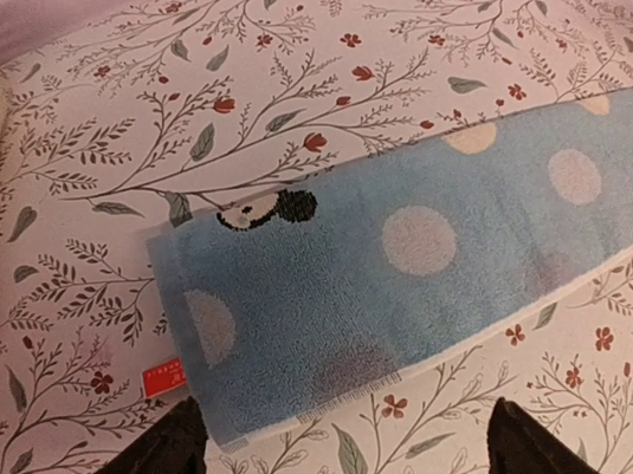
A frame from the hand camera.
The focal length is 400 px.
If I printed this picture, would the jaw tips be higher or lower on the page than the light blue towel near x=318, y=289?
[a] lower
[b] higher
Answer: a
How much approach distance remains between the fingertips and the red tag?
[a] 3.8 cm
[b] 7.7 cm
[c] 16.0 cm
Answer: b
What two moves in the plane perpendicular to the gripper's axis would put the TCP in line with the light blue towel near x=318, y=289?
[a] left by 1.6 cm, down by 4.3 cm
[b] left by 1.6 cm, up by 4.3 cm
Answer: a
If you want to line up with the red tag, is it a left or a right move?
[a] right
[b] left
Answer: b
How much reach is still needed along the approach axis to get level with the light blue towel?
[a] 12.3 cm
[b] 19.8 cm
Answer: a
